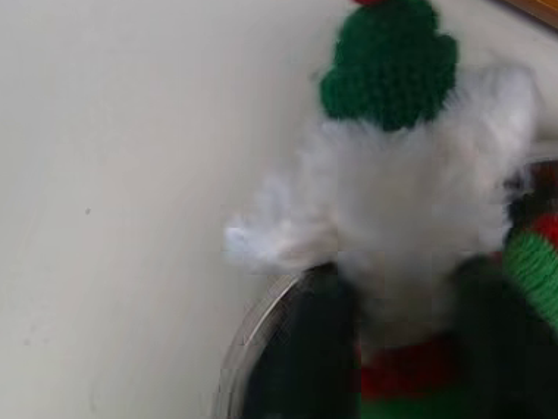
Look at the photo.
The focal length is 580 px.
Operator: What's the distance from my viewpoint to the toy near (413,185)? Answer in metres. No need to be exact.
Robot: Roughly 0.09 m.
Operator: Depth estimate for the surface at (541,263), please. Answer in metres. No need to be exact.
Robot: 0.11 m or so.
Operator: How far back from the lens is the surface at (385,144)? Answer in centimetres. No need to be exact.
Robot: Somewhere near 10 cm.
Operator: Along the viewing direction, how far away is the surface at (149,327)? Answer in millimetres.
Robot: About 195 mm.
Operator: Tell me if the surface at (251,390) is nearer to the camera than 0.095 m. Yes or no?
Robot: yes
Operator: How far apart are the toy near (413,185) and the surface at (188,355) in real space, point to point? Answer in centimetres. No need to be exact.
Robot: 12 cm
